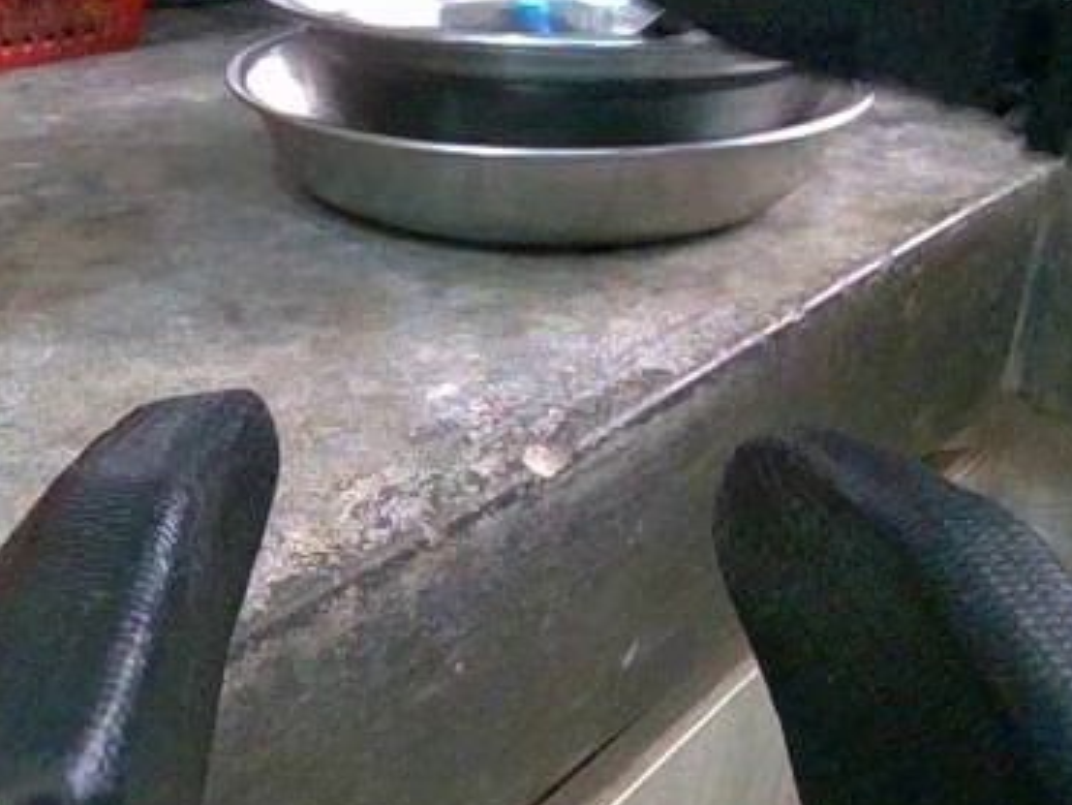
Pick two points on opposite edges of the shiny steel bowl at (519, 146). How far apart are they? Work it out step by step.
Real size: about 13.1 cm
Endpoints: (264, 125), (806, 171)
Size in pixels = sqrt((806 - 264)^2 + (171 - 125)^2) = 544 px
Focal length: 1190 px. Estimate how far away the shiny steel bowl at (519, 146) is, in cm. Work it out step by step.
Distance = focal length * real size / size in pixels = 1190 * 13.1 / 544 = 28.7 cm
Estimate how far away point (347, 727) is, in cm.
17.8
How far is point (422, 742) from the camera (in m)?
0.194
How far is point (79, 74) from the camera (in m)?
0.480
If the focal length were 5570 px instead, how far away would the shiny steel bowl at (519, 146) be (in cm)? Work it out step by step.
Distance = focal length * real size / size in pixels = 5570 * 13.1 / 544 = 134.1 cm
